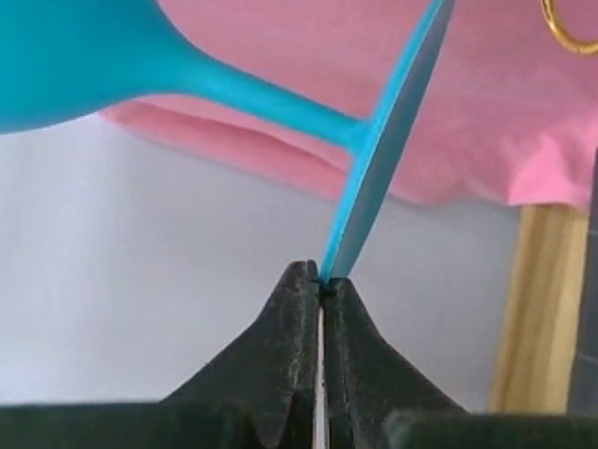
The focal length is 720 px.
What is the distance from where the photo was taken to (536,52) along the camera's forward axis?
0.52 metres

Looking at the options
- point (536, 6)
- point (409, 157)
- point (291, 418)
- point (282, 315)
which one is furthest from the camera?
point (409, 157)

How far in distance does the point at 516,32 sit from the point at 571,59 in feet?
0.21

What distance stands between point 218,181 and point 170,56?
43.0 cm

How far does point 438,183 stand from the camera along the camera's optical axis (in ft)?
1.97

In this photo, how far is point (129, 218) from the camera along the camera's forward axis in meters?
0.56

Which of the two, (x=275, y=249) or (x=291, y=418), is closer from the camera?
(x=291, y=418)

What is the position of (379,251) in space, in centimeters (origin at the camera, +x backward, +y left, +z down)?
(-63.2, -7.1, 2.3)

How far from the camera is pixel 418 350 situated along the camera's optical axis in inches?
25.72

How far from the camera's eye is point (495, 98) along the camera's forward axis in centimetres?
55.7

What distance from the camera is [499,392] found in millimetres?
637

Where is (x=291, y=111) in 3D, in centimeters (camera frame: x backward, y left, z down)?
(-15.4, 0.1, -2.4)

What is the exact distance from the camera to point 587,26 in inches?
20.15

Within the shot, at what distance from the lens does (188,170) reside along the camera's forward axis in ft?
1.88

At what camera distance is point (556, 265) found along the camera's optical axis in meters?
0.64

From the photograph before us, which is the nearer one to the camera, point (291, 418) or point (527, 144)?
point (291, 418)

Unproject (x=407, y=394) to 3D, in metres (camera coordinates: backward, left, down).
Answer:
(-0.084, -0.013, 0.020)

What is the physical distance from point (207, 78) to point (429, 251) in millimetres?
515

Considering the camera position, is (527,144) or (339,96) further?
(527,144)

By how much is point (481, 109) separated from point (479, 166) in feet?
0.19

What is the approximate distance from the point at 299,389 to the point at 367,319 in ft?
0.10

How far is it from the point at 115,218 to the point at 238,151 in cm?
10.7

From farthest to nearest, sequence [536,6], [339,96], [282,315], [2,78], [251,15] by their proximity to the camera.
[339,96] > [536,6] > [251,15] > [2,78] > [282,315]
